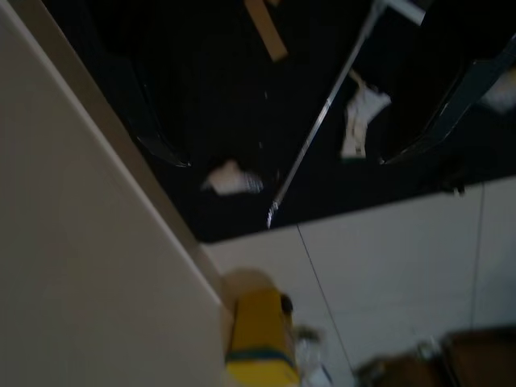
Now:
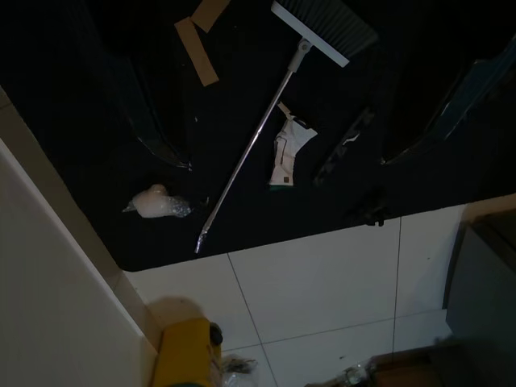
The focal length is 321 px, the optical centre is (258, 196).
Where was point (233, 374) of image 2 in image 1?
[304, 342]
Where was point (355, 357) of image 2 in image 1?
[427, 330]
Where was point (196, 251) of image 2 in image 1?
[267, 225]
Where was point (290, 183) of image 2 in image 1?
[362, 154]
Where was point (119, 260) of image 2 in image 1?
[197, 233]
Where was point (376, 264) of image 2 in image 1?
[453, 234]
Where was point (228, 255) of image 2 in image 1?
[298, 228]
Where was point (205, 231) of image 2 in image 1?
[276, 205]
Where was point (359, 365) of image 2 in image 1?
[432, 338]
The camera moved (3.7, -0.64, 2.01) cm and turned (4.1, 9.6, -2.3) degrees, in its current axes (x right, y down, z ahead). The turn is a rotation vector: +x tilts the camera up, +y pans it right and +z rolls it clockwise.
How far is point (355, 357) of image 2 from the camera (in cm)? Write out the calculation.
In image 1: (427, 330)
Lens distortion: small
Without the rotation = (427, 330) rotated by (-4.1, -9.6, 2.3) degrees = (362, 353)
Parallax in x = 362 - 355 = 7 px, too small to triangulate
Estimated depth ≈ 115.4 cm
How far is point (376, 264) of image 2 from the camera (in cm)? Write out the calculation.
In image 1: (453, 234)
Lens distortion: small
Without the rotation = (453, 234) rotated by (-4.1, -9.6, 2.3) degrees = (385, 260)
Parallax in x = 385 - 376 = 9 px, too small to triangulate
Estimated depth ≈ 89.5 cm
